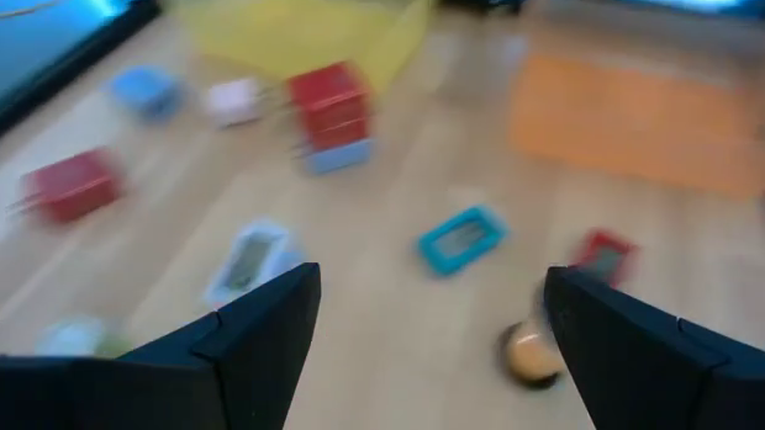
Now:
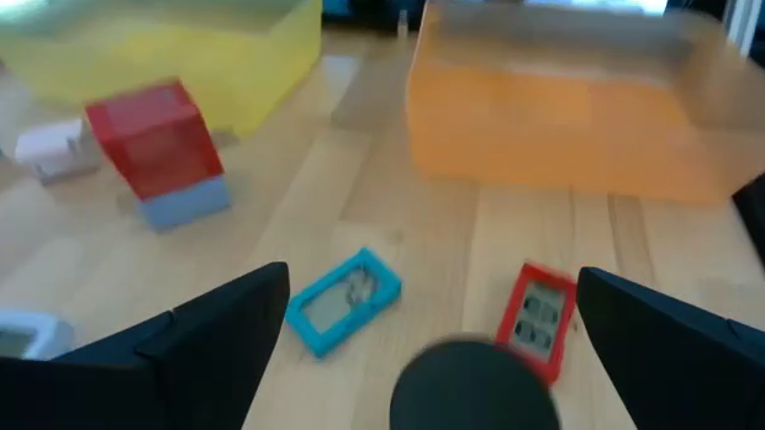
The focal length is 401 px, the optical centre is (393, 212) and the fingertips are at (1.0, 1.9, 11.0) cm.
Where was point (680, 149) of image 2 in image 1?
[730, 149]
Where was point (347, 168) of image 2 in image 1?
[454, 139]
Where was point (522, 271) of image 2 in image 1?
[591, 235]
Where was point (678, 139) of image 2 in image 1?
[729, 141]
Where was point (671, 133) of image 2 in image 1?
[724, 140]
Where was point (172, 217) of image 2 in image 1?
[328, 166]
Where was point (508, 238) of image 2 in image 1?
[582, 209]
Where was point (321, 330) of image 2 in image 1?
[447, 257]
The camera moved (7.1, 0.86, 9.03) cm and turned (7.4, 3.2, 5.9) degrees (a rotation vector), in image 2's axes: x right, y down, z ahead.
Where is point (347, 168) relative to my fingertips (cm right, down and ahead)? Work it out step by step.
In image 1: (454, 139)
Lens distortion: small
With the camera's turn undone = (454, 139) rotated by (-7.4, -3.2, -5.9) degrees = (425, 187)
Parallax in x = 425 - 347 = 78 px
Pixels from centre = 425 - 393 = 32 px
Depth = (focal length * move right - pixels from centre * move ahead) / parallax = (401 * 7.1 - 32 * 9.03) / 78 = (2847.1 - 288.96) / 78 = 2558.14 / 78 = 32.8 cm
Right of the camera = (x - centre x) * depth / focal length = (347 - 393) * 32.8 / 401 = -3.8 cm
Down from the camera = (y - centre y) * depth / focal length = (168 - 212) * 32.8 / 401 = -3.6 cm
From the fingertips = (right, down, depth) - fingertips = (-3.8, -3.6, 32.8) - (1.0, 1.9, 11.0) = (-4.8, -5.5, 21.8) cm
Would the fingertips close on that exact spot? no
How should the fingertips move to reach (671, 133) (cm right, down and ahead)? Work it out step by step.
In image 1: (724, 140)
Lens distortion: small
With the camera's turn undone = (724, 140) rotated by (-7.4, -3.2, -5.9) degrees = (676, 164)
Parallax in y = 164 - 133 = 31 px
Pixels from centre = 164 - 212 = -48 px
Depth = (focal length * move down - pixels from centre * move ahead) / parallax = (401 * 0.86 - (-48) * 9.03) / 31 = (344.86 - (-433.44)) / 31 = 778.3 / 31 = 25.1 cm
Right of the camera ≈ 17.7 cm
Down from the camera ≈ -5.0 cm
From the fingertips = (right, down, depth) - fingertips = (17.7, -5.0, 25.1) - (1.0, 1.9, 11.0) = (16.7, -6.9, 14.1) cm
Would the fingertips close on that exact spot? no
